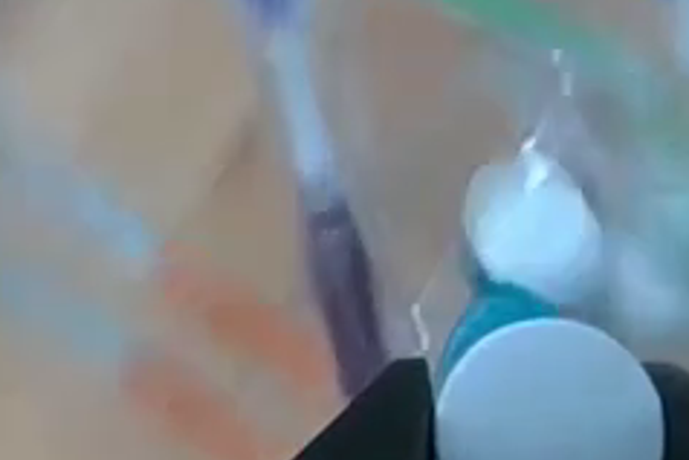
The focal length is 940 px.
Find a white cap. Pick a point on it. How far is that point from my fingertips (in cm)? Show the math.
Where the fingertips would meet: at (537, 396), depth ~ 11.0 cm
White cap: at (548, 400), depth ~ 9.0 cm
Forward = object depth - fingertip depth = 9.0 - 11.0 = -2.0 cm
Right of the fingertips ~ -0.1 cm
Down from the fingertips ~ -0.3 cm
Total distance = sqrt(forward**2 + right**2 + down**2) = sqrt((-2.0)**2 + (-0.1)**2 + (-0.3)**2) = 2.0 cm
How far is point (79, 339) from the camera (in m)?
0.287
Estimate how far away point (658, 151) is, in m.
0.258
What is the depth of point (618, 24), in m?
0.268
